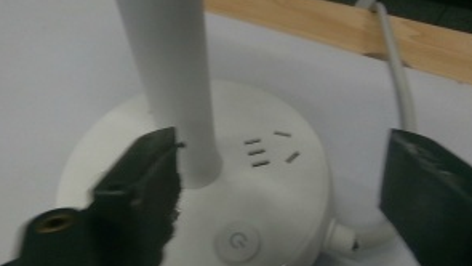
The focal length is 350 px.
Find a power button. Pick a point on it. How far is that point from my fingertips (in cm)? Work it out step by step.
Where the fingertips would meet: pixel (273, 161), depth ≈ 11.2 cm
Power button: pixel (237, 239), depth ≈ 12.7 cm
Forward = object depth - fingertip depth = 12.7 - 11.2 = 1.5 cm
Right of the fingertips ≈ -1.2 cm
Down from the fingertips ≈ 3.0 cm
Total distance = √(forward² + right² + down²) = √(1.5² + (-1.2)² + 3.0²) = 3.6 cm
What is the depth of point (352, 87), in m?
0.226
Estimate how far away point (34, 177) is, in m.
0.182
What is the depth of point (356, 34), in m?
0.296
